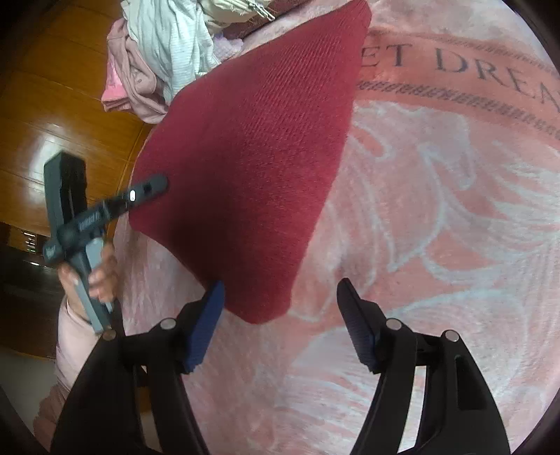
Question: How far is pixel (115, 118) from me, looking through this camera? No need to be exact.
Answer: It's roughly 1171 mm from the lens.

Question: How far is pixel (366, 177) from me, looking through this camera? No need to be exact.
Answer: It's roughly 145 mm from the lens.

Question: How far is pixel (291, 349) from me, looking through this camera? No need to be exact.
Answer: It's roughly 148 mm from the lens.

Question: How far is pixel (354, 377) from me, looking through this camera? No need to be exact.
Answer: It's roughly 116 mm from the lens.

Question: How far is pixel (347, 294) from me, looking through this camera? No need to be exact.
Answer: It's roughly 102 mm from the lens.

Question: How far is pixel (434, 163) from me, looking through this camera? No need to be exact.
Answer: It's roughly 116 mm from the lens.

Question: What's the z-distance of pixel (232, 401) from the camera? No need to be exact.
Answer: Looks like 164 mm.

